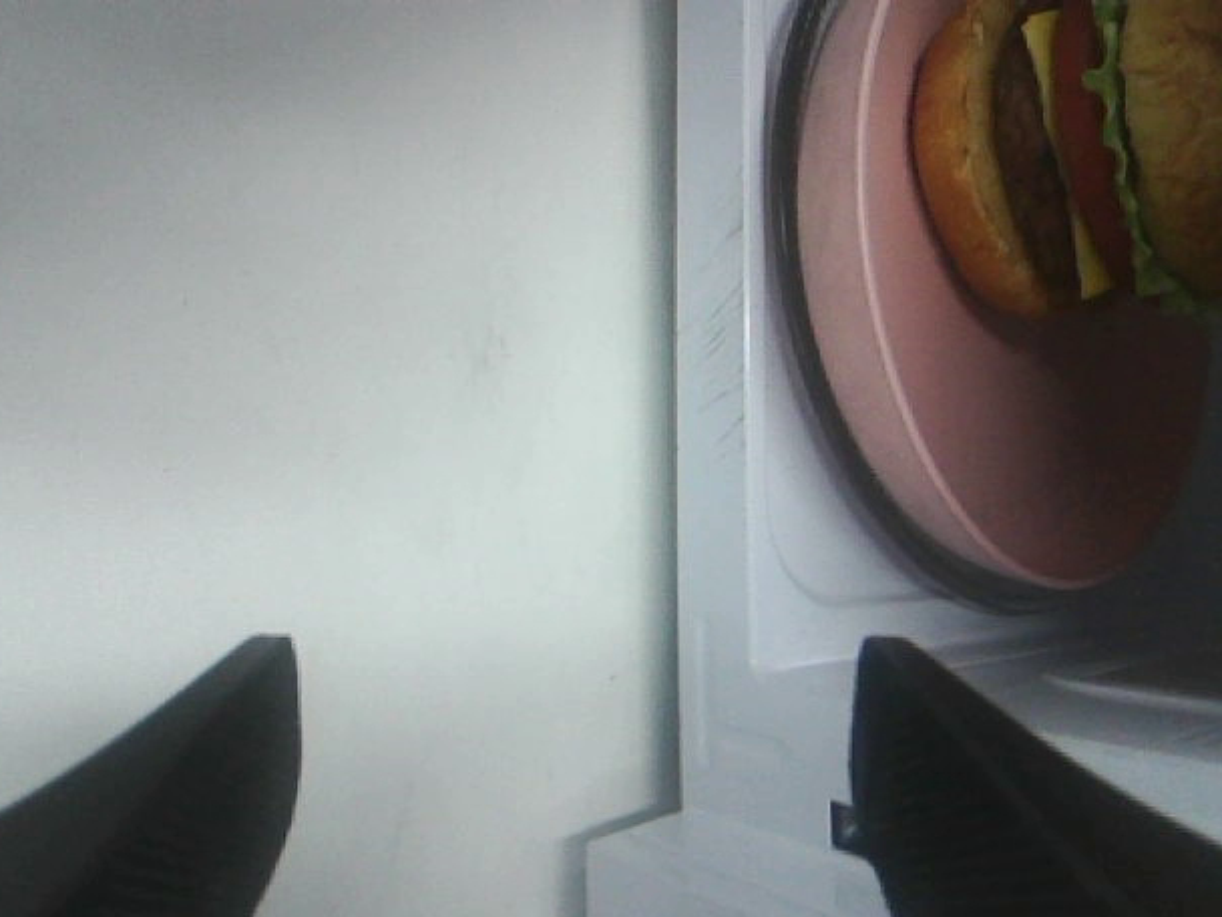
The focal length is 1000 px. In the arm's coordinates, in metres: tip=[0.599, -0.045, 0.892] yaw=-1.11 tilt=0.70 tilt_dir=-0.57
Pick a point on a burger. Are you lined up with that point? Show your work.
Burger: at (1001, 161)
Where the gripper would land, going straight down: (213, 565)
Offset right in the picture ≈ 0.198 m
Offset up in the picture ≈ 0.108 m
Picture right, in the arm's axes = (cos(yaw), sin(yaw)) = (cos(-1.11), sin(-1.11)) = (0.445, -0.896)
Picture up, in the arm's axes = (-sin(yaw), cos(yaw)) = (0.896, 0.445)
Move = offset right × picture right + offset up × picture up = 0.198 × (0.445, -0.896) + 0.108 × (0.896, 0.445) = (0.185, -0.129) m
Target = tip + move = (0.599, -0.045) + (0.185, -0.129) = (0.784, -0.174) m
Length of the move = √(0.185² + (-0.129)²) = 0.226 m
Lined up (within 0.02 m)? 0.226 ≥ 0.02, so no
